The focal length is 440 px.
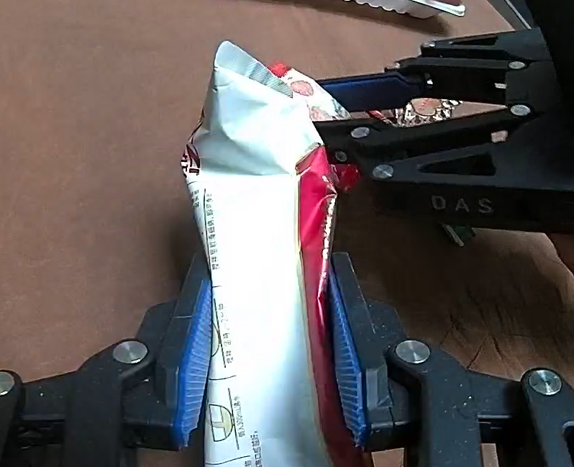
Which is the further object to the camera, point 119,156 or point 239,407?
point 119,156

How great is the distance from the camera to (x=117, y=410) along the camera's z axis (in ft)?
0.22

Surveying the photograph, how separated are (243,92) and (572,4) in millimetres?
96

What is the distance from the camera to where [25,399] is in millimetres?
68

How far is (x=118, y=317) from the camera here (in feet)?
0.46

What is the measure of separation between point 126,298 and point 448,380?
109mm

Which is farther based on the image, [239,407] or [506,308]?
[506,308]

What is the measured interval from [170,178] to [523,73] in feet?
0.49

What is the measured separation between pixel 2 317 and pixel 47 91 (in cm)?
10.0

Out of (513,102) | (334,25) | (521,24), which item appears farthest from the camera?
(521,24)

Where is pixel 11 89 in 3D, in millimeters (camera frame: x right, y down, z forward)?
(-118, -57, 155)

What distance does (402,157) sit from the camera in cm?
14.1

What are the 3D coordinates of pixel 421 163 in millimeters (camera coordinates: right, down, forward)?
(42, -21, 133)

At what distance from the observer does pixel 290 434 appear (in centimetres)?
9.3

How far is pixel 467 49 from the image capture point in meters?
0.18

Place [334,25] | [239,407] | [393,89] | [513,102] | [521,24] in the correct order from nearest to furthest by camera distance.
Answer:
[239,407] → [513,102] → [393,89] → [334,25] → [521,24]

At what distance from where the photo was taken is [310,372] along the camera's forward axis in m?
0.10

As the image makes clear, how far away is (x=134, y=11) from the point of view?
20.5 centimetres

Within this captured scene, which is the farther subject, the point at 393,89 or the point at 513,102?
the point at 393,89

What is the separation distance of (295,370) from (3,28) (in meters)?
0.20

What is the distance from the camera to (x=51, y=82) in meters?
0.17

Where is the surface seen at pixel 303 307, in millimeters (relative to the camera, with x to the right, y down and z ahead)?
(4, 17, 103)

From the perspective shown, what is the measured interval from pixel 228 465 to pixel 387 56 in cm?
27.6
